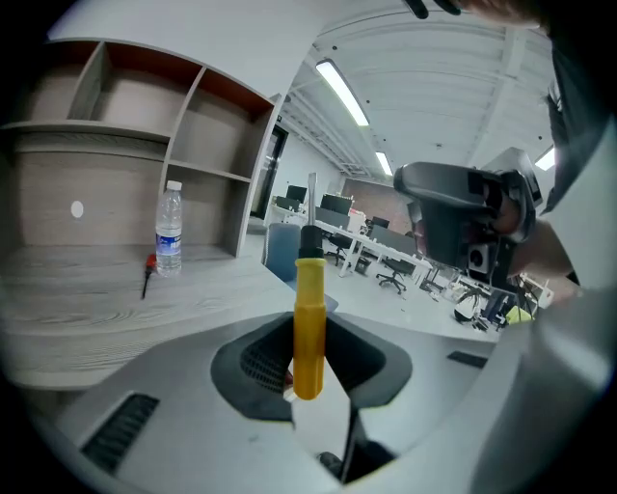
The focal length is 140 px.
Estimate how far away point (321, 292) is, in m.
0.096
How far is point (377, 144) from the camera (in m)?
2.851
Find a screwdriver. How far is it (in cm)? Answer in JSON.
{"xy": [309, 328], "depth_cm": 8.7}
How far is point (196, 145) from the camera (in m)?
0.343
